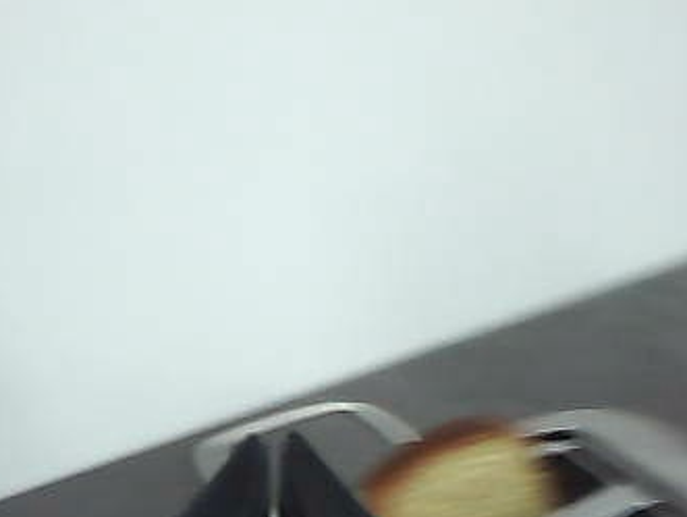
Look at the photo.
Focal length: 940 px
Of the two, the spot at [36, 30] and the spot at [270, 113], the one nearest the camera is the spot at [36, 30].
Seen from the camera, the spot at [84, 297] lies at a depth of 0.768 metres.
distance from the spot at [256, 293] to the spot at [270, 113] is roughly 0.167 metres
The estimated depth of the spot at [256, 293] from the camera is 0.853 metres.
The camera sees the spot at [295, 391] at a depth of 0.913 metres.
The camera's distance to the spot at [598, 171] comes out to 1.022 metres.
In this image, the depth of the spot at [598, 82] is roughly 0.978 metres.
